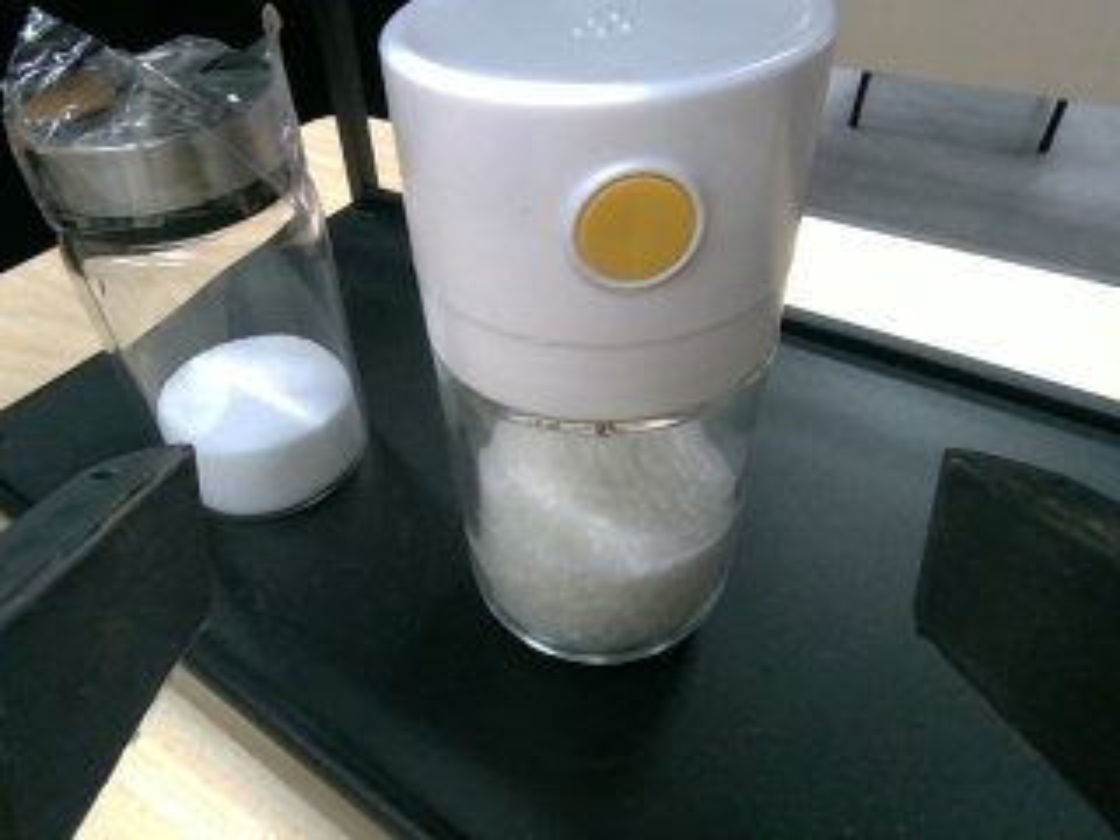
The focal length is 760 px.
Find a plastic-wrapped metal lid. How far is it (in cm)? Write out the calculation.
Pixel: (166, 169)
Endpoints: (7, 124), (284, 90)
Apparent size = √((284 - 7)² + (124 - 90)²) = 279 px
Real size ≈ 5.3 cm
Distance from the camera = focal length · real size / apparent size = 760 · 5.3 / 279 = 14.4 cm
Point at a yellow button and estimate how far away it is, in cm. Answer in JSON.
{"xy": [638, 229], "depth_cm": 9.0}
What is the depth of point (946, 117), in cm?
196.0
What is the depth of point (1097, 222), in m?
1.559
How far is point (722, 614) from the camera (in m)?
0.180
